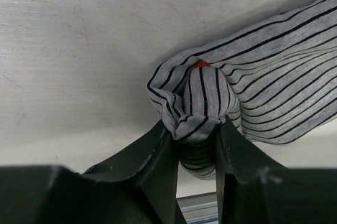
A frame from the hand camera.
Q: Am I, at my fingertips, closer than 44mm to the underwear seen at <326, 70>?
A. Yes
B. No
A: B. No
